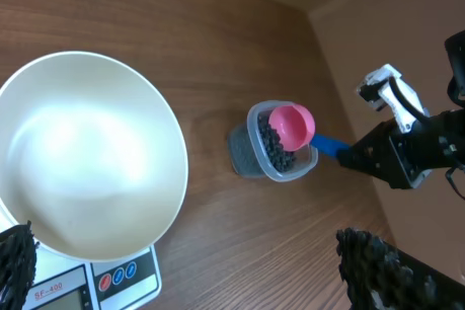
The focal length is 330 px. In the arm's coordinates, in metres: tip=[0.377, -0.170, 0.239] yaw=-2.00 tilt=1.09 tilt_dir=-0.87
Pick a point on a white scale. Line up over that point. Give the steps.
White scale: at (117, 285)
Spot straight below the gripper: (0, 274)
Error right in the image ≈ 0.100 m
Error up in the image ≈ -0.006 m
Image right, in the arm's axes = (cos(yaw), sin(yaw)) = (cos(-2.00), sin(-2.00)) = (-0.416, -0.909)
Image up, in the arm's axes = (-sin(yaw), cos(yaw)) = (0.909, -0.416)
Move = error right × image right + error up × image up = 0.100 × (-0.416, -0.909) + (-0.006) × (0.909, -0.416) = (-0.047, -0.088) m
Target = tip + move = (0.377, -0.170) + (-0.047, -0.088) = (0.330, -0.258) m
Length of the move = √((-0.047)² + (-0.088)²) = 0.100 m
Lined up before the move (within 0.02 m)? 0.100 ≥ 0.02, so no
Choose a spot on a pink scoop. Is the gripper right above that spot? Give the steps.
Pink scoop: at (292, 123)
Spot straight below the gripper: (0, 274)
Error right in the image ≈ 0.334 m
Error up in the image ≈ 0.223 m
Image right, in the arm's axes = (cos(yaw), sin(yaw)) = (cos(-2.00), sin(-2.00)) = (-0.416, -0.909)
Image up, in the arm's axes = (-sin(yaw), cos(yaw)) = (0.909, -0.416)
Move = error right × image right + error up × image up = 0.334 × (-0.416, -0.909) + 0.223 × (0.909, -0.416) = (0.064, -0.396) m
Target = tip + move = (0.377, -0.170) + (0.064, -0.396) = (0.441, -0.566) m
Length of the move = √(0.064² + (-0.396)²) = 0.401 m
Lined up (within 0.02 m)? 0.401 ≥ 0.02, so no
